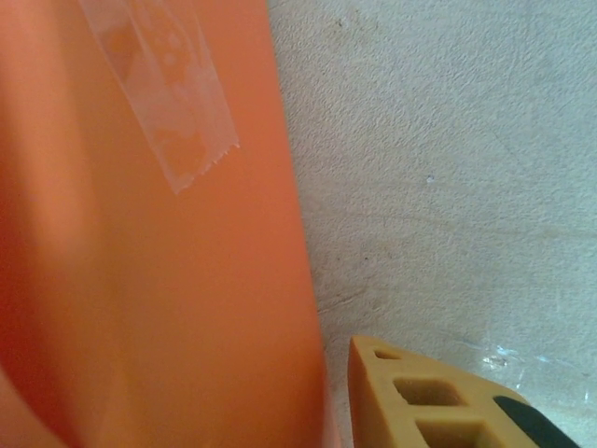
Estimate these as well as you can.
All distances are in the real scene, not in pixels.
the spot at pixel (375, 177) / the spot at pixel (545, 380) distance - 0.066 metres
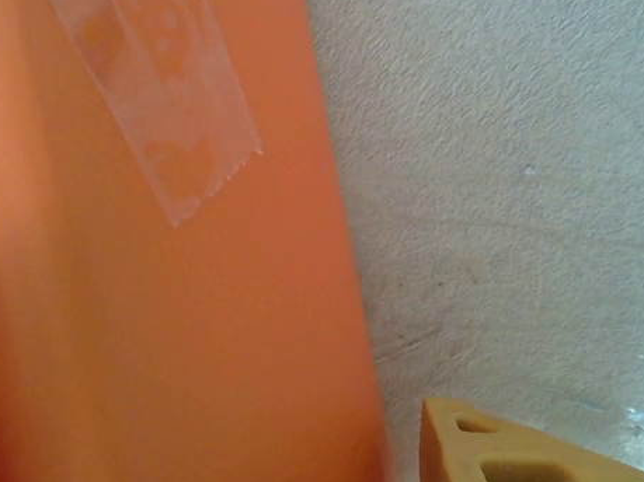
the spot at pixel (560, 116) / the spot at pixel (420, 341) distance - 0.047 metres
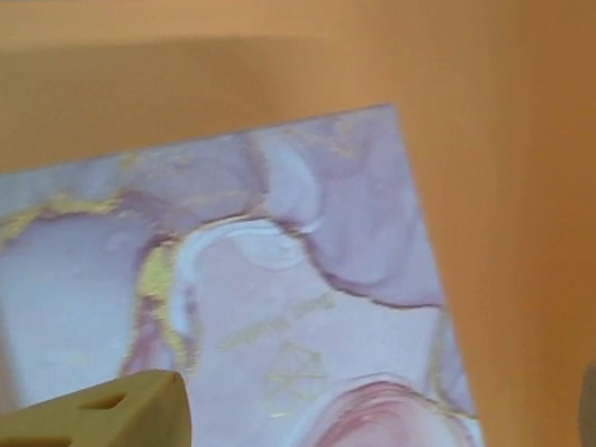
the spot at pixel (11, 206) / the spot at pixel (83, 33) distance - 0.110 metres
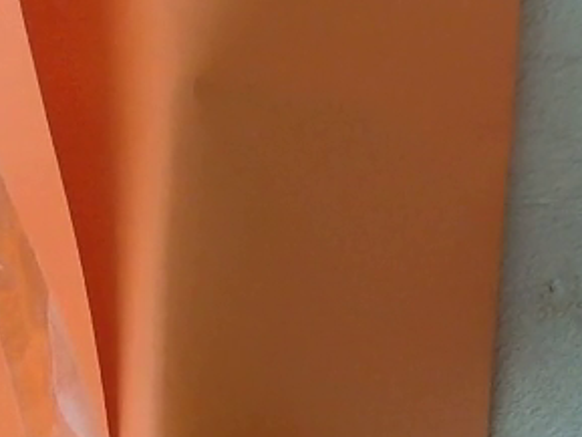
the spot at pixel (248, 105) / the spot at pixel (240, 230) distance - 0.013 metres
